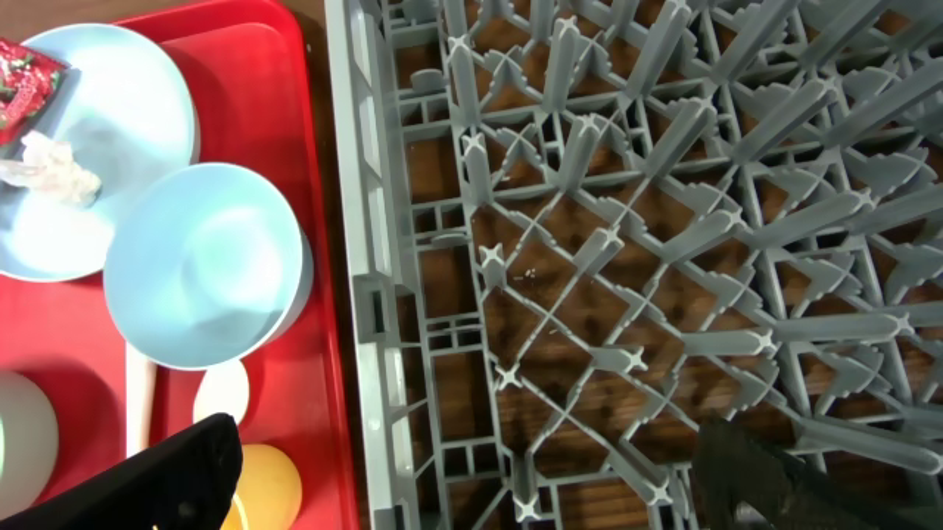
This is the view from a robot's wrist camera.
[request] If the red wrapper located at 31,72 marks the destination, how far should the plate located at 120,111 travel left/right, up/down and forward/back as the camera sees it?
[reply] left 5.5cm, then up 2.4cm, then back 0.9cm
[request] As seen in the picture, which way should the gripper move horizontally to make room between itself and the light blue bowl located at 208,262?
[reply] right
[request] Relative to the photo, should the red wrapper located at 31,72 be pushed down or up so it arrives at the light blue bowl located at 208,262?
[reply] down
